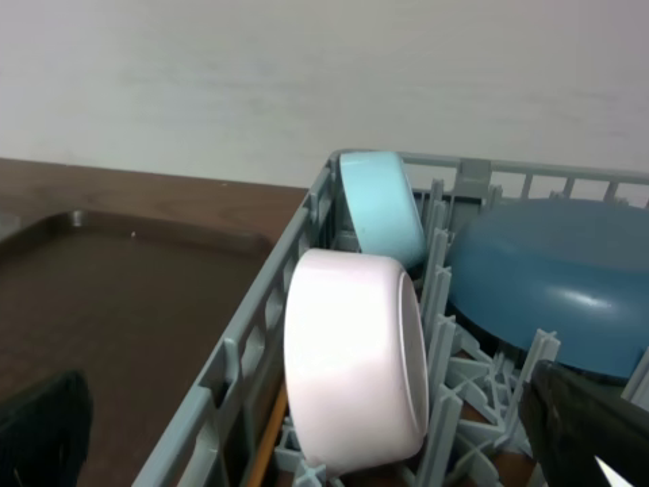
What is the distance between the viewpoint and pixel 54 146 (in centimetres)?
68.8

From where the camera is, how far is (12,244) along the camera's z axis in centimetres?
46.1

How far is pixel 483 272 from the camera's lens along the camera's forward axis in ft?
0.978

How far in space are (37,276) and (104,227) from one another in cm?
10.8

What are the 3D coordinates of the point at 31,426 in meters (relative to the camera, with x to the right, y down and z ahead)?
(-0.051, 0.032, 0.073)

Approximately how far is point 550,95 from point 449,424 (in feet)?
1.505

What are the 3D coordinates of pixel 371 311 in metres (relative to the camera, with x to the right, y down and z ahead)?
(0.020, 0.030, 0.196)

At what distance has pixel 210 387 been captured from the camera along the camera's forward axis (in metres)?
0.199

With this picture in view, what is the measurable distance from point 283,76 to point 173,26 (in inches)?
6.33

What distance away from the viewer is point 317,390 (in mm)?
184

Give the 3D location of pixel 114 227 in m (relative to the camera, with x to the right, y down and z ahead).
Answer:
(-0.253, -0.019, 0.512)

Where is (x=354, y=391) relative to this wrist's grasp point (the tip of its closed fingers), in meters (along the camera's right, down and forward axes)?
(0.018, 0.028, 0.091)

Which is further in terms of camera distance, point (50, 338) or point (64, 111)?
point (64, 111)

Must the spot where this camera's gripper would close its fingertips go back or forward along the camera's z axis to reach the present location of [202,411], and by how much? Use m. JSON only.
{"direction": "forward", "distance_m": 0.088}

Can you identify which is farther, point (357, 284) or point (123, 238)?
point (123, 238)

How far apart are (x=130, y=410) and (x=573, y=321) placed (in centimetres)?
28.4

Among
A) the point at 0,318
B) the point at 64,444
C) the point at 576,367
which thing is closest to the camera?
the point at 64,444

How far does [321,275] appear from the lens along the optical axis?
0.686 ft

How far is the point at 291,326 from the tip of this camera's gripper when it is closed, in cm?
9.5

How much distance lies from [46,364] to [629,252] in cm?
41.3

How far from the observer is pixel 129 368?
322 mm

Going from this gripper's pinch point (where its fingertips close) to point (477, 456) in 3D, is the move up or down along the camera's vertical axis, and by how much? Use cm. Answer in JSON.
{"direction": "down", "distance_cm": 8.5}

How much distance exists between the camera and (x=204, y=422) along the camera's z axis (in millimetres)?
192

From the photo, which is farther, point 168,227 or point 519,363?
point 168,227

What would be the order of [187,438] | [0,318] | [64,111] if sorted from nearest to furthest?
[187,438] → [0,318] → [64,111]

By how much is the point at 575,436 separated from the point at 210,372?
6.12 inches

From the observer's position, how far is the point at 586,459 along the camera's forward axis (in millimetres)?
82
